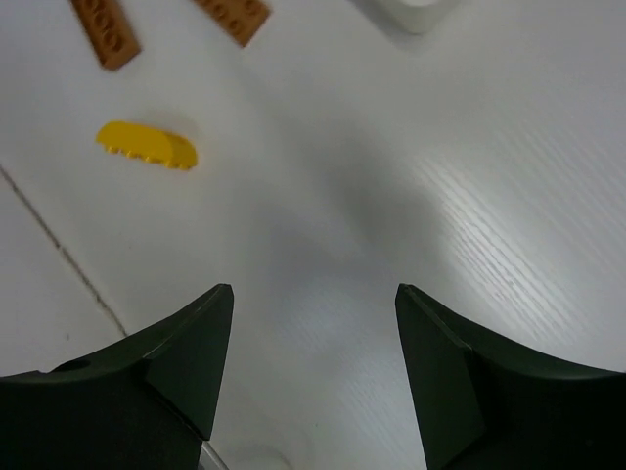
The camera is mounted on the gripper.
Given the fingertips' 14 centimeters straight-line range, does the brown lego at 105,23 lie in range? Format: JSON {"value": false}
Looking through the camera, how would the brown lego at 105,23 have to move, left/right, up/down and forward/back, to end up at the yellow curved lego at 155,146? I need it in cm. Positive means right and up and forward. Format: JSON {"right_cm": 4.9, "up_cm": -9.7, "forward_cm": -2.5}
